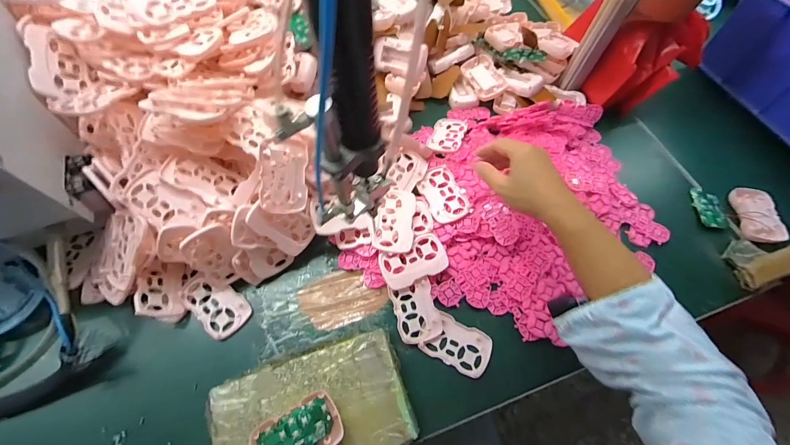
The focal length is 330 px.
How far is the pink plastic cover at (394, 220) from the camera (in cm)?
45.1
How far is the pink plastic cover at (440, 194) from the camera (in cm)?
48.0
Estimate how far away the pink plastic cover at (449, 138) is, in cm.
55.6
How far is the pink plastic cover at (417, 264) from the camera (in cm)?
44.2
